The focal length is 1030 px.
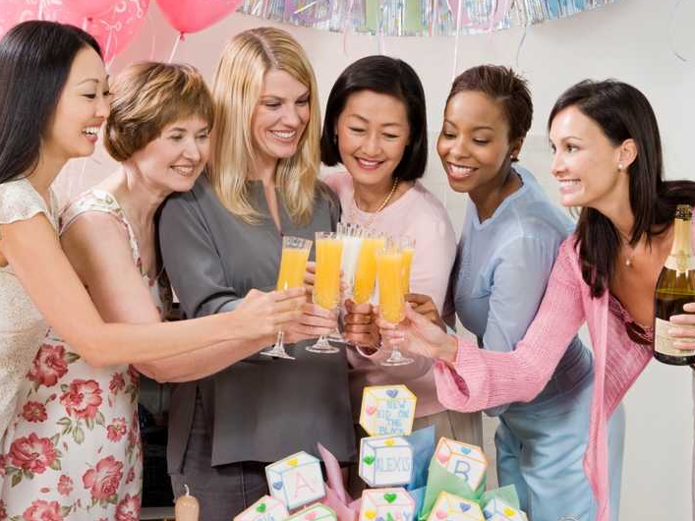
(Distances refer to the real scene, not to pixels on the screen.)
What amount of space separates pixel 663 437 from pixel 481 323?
142 cm

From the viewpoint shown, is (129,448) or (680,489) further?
(680,489)

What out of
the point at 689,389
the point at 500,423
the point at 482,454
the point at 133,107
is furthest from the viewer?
the point at 689,389

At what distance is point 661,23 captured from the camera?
348cm

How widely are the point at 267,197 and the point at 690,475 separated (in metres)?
2.15

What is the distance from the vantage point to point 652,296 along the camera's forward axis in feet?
7.67

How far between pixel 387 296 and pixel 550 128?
570mm

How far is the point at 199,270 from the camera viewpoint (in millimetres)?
2313

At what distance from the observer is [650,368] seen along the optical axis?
145 inches

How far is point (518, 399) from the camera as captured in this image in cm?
238

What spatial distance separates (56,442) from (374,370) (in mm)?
790

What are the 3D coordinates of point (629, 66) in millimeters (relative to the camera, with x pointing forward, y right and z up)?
(3486, 966, 665)

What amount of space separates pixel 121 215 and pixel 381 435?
751mm

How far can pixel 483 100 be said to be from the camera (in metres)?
2.54

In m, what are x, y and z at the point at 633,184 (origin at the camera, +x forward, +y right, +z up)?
(2.28, 0.64, 0.17)

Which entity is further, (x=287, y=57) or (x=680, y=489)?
(x=680, y=489)

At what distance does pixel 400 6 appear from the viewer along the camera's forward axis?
327cm

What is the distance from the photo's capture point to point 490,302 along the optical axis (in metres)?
2.51

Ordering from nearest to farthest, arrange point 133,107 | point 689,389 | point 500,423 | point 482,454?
point 482,454 < point 133,107 < point 500,423 < point 689,389

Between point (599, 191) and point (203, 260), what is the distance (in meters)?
0.89

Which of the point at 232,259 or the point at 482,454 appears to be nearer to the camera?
the point at 482,454

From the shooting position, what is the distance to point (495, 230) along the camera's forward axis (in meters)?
2.56

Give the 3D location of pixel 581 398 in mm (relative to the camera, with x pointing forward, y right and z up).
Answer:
(2658, 608, -359)
